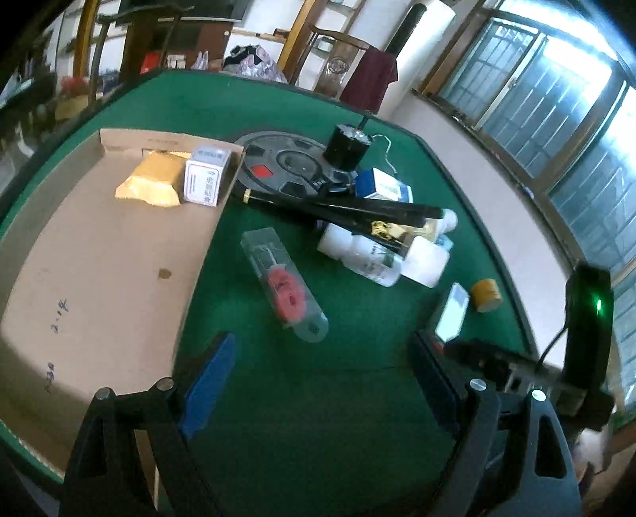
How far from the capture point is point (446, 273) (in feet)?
0.97

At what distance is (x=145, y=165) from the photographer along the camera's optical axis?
6.55 inches

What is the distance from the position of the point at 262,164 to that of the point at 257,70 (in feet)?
5.17

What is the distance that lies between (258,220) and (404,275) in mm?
151

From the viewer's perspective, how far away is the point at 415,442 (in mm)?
154

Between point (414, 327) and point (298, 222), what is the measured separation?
6.15 inches

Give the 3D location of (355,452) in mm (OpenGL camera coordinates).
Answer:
(27, -132, -136)

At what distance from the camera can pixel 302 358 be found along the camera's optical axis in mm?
166

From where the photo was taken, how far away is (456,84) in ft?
4.18

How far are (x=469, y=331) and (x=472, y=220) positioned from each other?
1.026ft

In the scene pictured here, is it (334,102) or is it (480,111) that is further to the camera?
(480,111)

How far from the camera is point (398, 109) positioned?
64.45 inches

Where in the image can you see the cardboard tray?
(99,259)

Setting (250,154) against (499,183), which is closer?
(250,154)

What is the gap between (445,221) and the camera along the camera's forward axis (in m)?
0.29

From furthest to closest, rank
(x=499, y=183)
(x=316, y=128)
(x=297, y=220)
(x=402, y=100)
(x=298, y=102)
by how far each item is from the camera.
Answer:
(x=402, y=100), (x=499, y=183), (x=298, y=102), (x=316, y=128), (x=297, y=220)

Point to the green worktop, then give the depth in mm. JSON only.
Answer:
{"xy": [358, 398], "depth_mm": 162}

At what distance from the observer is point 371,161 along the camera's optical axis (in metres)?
0.40

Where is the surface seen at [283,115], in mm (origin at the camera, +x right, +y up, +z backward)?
(-65, 283, -385)
